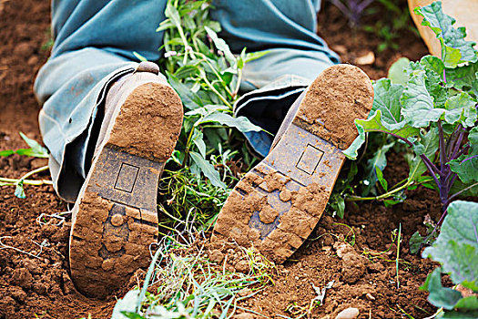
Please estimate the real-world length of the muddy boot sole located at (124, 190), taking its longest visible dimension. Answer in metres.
0.271 m
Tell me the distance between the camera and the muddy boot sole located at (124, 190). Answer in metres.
0.941 m
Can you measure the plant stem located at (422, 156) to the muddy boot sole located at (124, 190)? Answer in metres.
0.386 m
